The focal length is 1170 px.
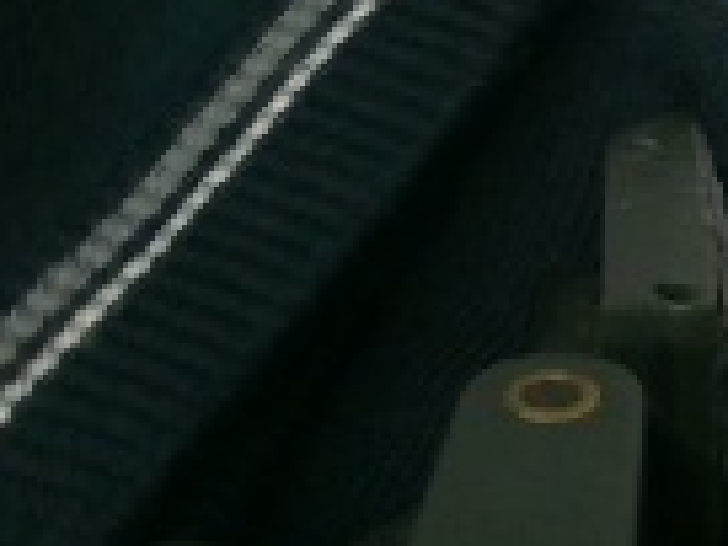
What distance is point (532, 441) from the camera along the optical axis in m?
0.066

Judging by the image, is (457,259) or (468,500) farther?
(457,259)

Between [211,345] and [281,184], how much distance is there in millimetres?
13

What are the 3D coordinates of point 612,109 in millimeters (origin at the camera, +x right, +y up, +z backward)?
(21, 14, -97)

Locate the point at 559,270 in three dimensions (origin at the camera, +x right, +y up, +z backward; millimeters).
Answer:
(16, 0, -97)

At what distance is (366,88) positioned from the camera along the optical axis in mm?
94

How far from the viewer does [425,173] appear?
0.096 metres

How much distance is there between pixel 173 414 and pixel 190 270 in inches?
0.43

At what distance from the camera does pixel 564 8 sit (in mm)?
96

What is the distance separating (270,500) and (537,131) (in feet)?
0.122

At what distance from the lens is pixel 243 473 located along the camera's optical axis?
0.099m

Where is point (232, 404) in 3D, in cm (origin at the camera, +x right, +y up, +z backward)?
(-0.9, -1.0, -9.6)

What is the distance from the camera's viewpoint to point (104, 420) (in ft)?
0.317

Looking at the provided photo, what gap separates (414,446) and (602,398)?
3.4 centimetres

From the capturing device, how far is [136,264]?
3.84 inches

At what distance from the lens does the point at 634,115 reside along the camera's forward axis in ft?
0.317

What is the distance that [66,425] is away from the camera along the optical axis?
3.82 inches

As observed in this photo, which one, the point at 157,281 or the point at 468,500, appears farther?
the point at 157,281
